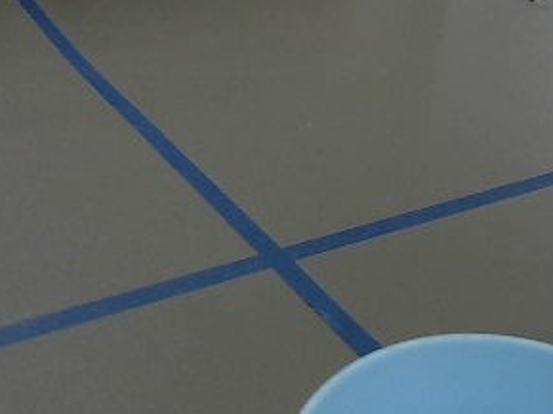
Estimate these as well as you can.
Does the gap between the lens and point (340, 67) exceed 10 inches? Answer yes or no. yes
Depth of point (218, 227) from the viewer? 14.7 inches or so.
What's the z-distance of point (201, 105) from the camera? About 19.2 inches.
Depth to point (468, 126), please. Close to 18.8 inches.
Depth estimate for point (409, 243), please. Approximately 14.5 inches.
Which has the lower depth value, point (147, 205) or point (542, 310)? It looks like point (542, 310) is nearer.
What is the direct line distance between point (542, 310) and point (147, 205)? approx 6.8 inches
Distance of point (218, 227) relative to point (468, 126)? It's about 6.9 inches.
